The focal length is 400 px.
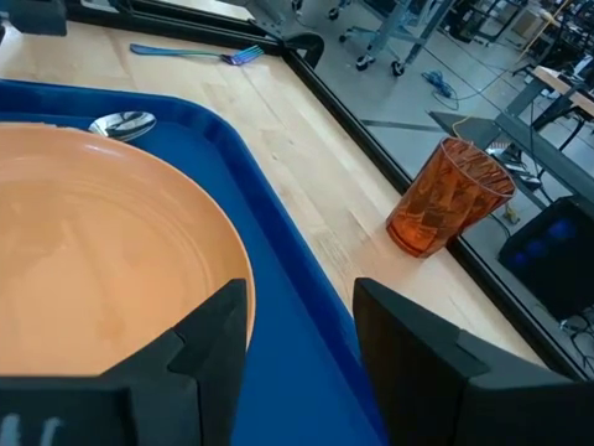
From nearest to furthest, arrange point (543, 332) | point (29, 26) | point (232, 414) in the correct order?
point (232, 414)
point (29, 26)
point (543, 332)

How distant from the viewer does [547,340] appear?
428 mm

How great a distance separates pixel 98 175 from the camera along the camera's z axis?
0.283m

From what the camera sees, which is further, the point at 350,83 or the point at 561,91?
the point at 350,83

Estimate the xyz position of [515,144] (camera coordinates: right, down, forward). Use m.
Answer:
(1.355, -0.490, 2.617)

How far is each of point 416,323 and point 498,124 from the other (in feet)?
9.434

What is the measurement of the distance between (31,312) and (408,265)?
1.144ft

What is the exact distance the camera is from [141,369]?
5.7cm

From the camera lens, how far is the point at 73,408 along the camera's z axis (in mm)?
33

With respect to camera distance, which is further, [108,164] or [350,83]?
[350,83]

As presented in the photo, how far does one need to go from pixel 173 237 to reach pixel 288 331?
0.368 feet

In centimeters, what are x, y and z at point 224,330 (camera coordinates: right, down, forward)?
(-1.4, 2.0, 7.3)

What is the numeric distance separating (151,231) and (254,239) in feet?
0.319

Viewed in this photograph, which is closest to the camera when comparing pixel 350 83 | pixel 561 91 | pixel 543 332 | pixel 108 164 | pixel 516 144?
pixel 108 164

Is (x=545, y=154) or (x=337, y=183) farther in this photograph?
(x=545, y=154)

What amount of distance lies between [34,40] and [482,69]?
18.087 ft

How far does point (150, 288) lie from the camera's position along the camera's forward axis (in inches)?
10.34

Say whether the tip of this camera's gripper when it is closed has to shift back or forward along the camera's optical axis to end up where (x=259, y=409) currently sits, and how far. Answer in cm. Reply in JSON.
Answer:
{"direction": "forward", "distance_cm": 14.3}

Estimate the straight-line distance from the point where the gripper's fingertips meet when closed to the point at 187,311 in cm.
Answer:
17.2

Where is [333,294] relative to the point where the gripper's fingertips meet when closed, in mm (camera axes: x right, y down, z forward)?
(28, 37, 210)

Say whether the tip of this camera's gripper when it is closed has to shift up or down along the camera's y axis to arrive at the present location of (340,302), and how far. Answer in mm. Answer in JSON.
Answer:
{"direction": "down", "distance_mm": 44}

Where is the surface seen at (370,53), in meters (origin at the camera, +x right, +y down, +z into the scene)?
(0.635, -1.485, 3.576)

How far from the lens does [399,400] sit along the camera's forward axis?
0.080 meters

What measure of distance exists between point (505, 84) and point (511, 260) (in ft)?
10.246

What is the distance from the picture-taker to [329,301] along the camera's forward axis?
0.315 m

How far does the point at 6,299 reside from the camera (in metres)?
0.216

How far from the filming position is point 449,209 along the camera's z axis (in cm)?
41.4
